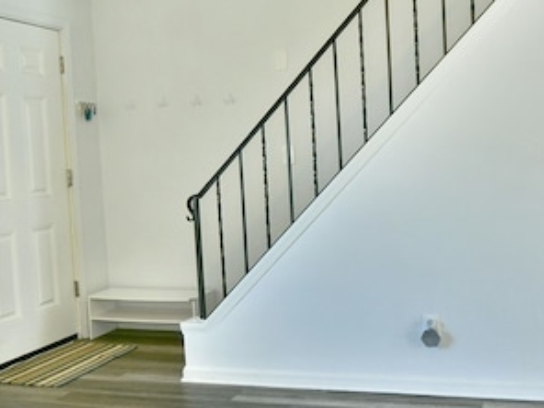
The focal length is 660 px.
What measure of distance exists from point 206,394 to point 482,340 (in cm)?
147

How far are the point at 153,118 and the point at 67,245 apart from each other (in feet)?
3.44

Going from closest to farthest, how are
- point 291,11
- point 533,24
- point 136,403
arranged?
1. point 533,24
2. point 136,403
3. point 291,11

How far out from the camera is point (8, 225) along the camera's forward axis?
427cm

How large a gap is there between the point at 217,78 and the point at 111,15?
0.94m

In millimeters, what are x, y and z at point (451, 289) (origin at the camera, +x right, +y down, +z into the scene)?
(898, 427, 3234)

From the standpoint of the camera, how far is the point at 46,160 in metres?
4.56

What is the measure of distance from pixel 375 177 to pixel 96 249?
2414 mm

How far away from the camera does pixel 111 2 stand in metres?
4.83

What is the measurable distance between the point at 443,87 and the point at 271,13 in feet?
5.34

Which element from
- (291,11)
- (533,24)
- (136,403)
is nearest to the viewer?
(533,24)

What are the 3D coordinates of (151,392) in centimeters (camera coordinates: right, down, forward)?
(-63, 101, 366)

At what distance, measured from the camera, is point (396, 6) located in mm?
4026

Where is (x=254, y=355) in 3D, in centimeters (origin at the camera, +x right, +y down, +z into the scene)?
(-9, 83, 368)

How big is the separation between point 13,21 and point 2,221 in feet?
4.04

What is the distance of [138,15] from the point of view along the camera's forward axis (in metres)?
4.76

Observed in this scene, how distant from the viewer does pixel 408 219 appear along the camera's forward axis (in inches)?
129

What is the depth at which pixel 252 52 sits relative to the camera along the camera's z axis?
4.46m

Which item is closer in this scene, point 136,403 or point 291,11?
point 136,403

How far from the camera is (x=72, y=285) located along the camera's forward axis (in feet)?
15.7

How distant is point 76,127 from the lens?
472 centimetres

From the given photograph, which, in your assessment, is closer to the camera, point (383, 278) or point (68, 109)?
point (383, 278)

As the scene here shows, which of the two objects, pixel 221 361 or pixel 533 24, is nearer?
pixel 533 24
